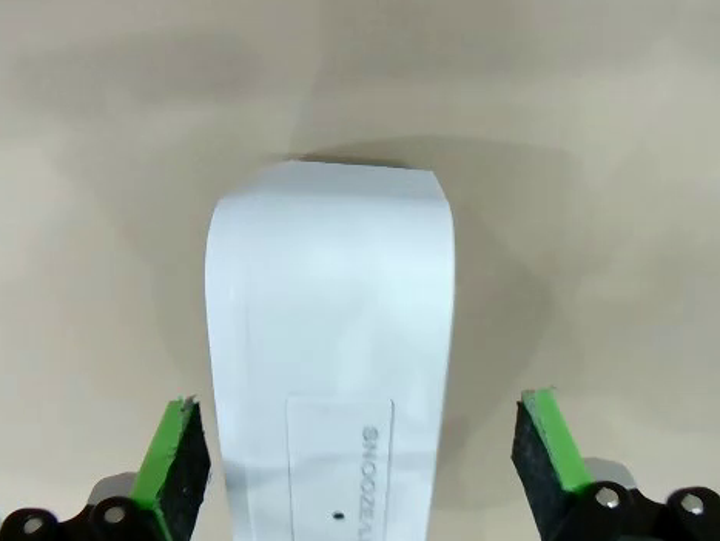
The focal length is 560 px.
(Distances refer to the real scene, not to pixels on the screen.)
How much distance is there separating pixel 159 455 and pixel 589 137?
0.470 ft

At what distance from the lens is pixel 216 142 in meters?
0.16

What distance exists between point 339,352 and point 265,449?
0.03 m

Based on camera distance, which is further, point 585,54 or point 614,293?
point 614,293

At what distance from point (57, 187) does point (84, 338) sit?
57 millimetres

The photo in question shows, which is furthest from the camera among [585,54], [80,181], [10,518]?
[80,181]

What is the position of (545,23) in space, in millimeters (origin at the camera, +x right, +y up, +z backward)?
(53, 70, -142)

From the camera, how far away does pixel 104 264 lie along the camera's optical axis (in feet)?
0.58

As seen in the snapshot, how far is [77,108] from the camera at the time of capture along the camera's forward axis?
0.521ft

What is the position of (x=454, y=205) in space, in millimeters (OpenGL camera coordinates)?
(28, 19, -163)

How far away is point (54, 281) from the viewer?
0.18 metres

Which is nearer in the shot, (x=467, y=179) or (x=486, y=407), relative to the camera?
(x=467, y=179)

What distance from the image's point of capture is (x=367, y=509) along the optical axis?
4.57 inches

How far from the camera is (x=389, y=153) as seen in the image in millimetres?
159

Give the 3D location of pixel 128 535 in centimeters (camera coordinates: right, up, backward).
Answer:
(-4.1, -4.7, -8.5)

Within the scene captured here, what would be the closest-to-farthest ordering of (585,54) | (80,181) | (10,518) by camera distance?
(10,518) < (585,54) < (80,181)

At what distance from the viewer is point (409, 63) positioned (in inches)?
5.89

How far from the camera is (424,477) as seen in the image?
113 millimetres

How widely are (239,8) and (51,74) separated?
2.66 inches

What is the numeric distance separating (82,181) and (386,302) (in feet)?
0.40

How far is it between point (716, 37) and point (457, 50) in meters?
0.08

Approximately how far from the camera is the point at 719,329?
17.2cm

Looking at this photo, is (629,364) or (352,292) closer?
(352,292)
